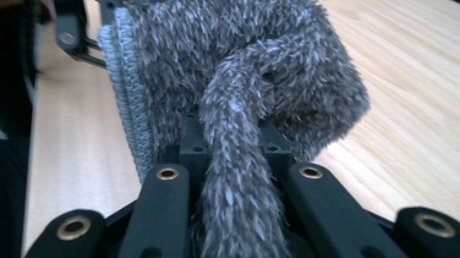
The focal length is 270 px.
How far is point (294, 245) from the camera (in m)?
0.063
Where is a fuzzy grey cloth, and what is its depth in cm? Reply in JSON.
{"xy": [223, 44], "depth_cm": 9.1}
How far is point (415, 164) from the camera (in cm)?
21.2
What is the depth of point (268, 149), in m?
0.080
